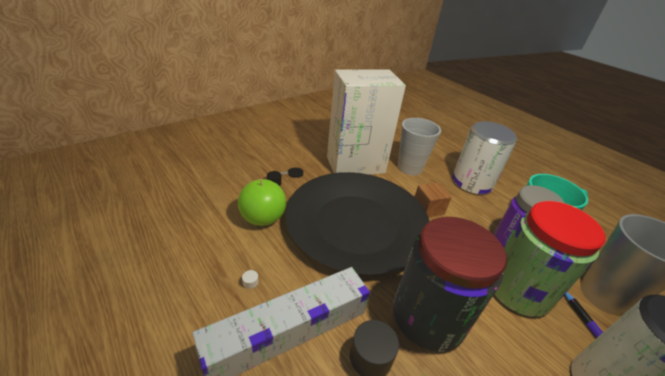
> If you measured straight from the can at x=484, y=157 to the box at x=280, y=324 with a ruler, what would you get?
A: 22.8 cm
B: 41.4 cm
B: 41.4 cm
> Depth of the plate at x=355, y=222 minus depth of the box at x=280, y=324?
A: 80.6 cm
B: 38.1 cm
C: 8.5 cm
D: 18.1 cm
D: 18.1 cm
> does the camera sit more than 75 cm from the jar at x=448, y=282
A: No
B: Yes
A: No
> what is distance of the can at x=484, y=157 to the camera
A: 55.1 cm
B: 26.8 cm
A: 55.1 cm
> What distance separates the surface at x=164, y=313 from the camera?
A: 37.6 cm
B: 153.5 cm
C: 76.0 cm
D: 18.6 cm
A: 37.6 cm
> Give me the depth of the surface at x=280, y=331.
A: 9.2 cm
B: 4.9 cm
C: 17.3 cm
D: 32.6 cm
D: 32.6 cm
